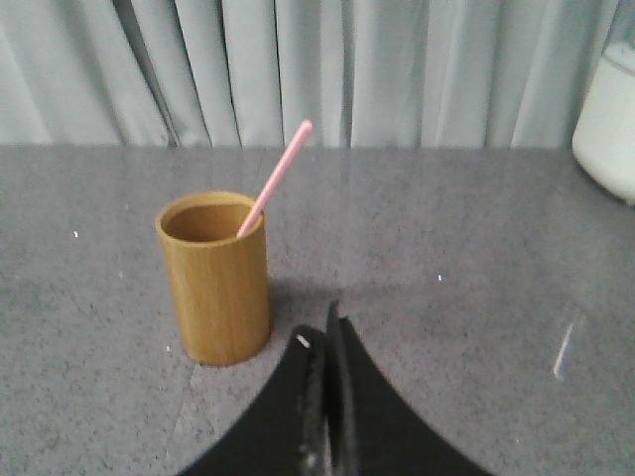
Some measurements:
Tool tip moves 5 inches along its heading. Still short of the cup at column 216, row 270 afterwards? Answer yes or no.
yes
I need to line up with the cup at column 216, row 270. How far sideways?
3.0 inches to the left
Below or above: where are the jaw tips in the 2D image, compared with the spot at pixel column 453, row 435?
above
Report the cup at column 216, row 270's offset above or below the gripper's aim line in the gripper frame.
3.3 inches down
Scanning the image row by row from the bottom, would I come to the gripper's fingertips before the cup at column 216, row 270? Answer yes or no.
yes
